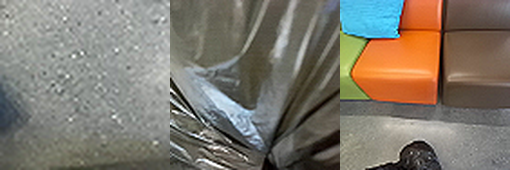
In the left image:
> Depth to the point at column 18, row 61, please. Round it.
Its depth is about 49 cm.
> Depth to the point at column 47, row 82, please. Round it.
Its depth is about 48 cm.
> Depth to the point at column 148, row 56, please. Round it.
Its depth is about 39 cm.
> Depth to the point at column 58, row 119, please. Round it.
Its depth is about 51 cm.
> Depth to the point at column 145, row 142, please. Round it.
Its depth is about 45 cm.
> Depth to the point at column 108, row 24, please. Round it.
Its depth is about 39 cm.
